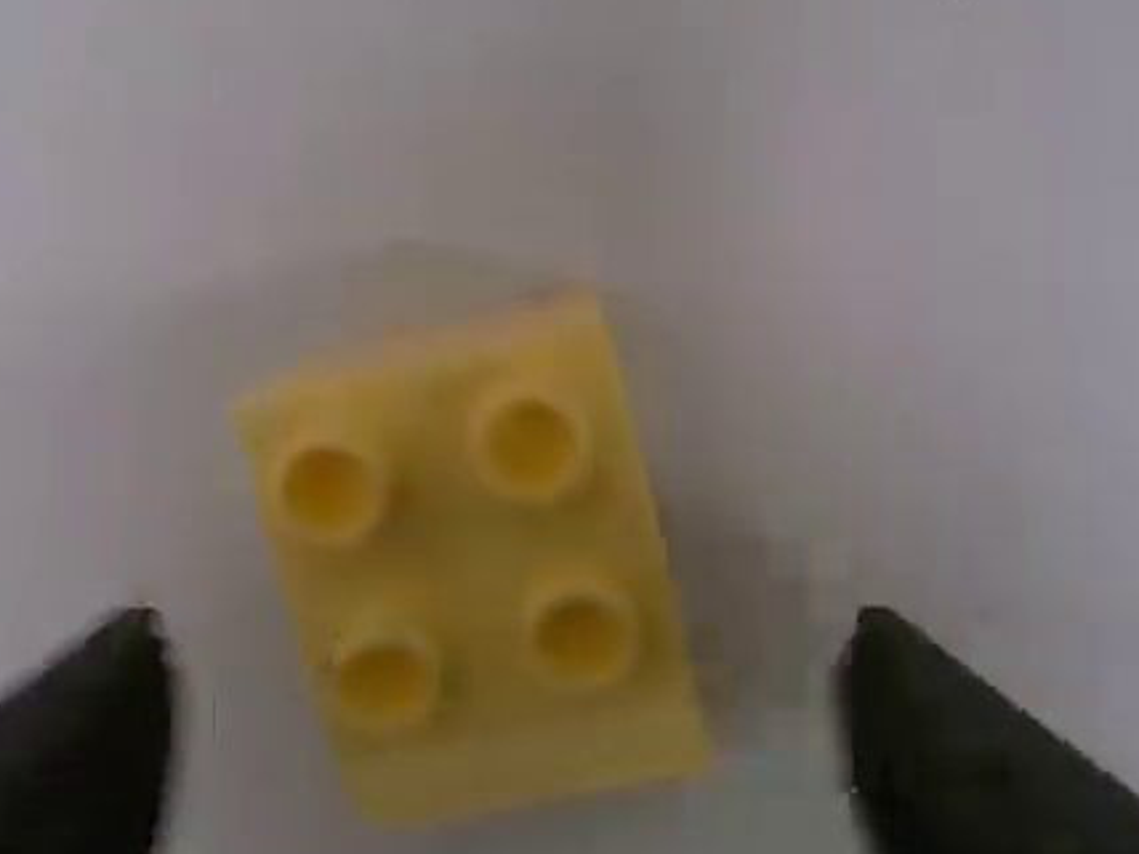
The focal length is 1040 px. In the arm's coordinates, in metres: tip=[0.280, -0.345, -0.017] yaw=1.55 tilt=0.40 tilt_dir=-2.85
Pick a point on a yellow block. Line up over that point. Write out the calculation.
Yellow block: pixel (475, 575)
Spot straight below the gripper: (496, 668)
Gap right in the image ≈ 0.000 m
Gap up in the image ≈ 0.012 m
Image right, in the arm's axes = (cos(yaw), sin(yaw)) = (cos(1.55), sin(1.55)) = (0.021, 1.000)
Image up, in the arm's axes = (-sin(yaw), cos(yaw)) = (-1.000, 0.021)
Move = gap right * image right + gap up * image up = 0.000 * (0.021, 1.000) + 0.012 * (-1.000, 0.021) = (-0.012, 0.000) m
Goal = tip + move = (0.280, -0.345) + (-0.012, 0.000) = (0.268, -0.345) m
Length of the move = sqrt((-0.012)^2 + 0.000^2) = 0.012 m
Lined up before the move (within 0.02 m)? 0.012 < 0.02, so yes
